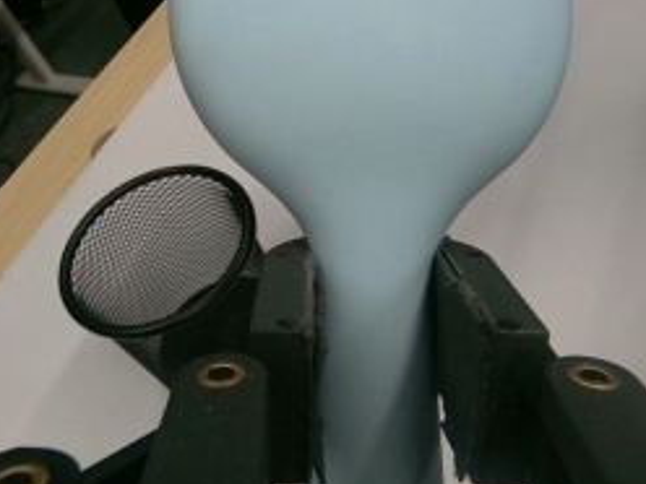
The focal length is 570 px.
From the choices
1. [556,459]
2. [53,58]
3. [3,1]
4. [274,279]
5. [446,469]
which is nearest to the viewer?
[556,459]

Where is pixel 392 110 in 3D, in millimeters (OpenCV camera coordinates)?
(10, -20, 86)

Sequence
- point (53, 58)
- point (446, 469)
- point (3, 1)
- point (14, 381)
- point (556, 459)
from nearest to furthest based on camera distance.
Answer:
point (556, 459) → point (446, 469) → point (14, 381) → point (3, 1) → point (53, 58)

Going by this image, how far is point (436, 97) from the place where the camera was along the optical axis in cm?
8.4

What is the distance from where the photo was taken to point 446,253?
3.87 inches

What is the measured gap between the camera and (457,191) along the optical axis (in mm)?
94

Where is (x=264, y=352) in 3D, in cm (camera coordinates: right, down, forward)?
(-0.8, 1.5, 7.5)

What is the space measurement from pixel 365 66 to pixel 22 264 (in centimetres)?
38.2

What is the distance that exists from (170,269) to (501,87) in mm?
238

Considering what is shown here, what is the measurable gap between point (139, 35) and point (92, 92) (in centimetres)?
8.7

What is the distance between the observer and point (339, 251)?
0.095 meters

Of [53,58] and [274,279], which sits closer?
[274,279]

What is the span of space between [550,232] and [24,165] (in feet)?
1.428

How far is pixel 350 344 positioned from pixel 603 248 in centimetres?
26.1

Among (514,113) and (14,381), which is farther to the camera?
(14,381)

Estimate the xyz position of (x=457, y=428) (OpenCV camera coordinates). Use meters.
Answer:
(0.020, 0.028, 0.083)

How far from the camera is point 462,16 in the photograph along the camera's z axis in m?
0.081

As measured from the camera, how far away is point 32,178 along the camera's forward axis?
0.485m

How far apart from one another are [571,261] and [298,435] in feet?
0.888

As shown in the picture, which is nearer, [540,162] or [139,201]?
[139,201]

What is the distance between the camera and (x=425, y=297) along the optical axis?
3.77 inches

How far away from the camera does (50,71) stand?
1775mm

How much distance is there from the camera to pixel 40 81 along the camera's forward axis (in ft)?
5.874
